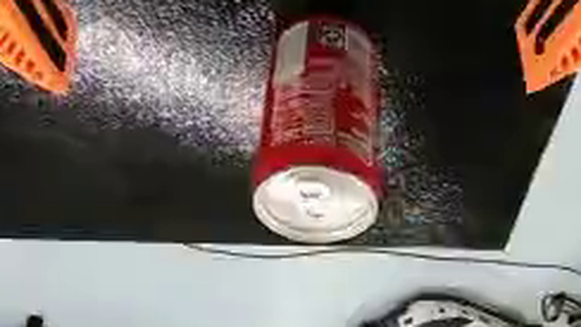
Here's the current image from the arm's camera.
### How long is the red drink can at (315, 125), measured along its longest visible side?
118mm

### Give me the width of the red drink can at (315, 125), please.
56mm

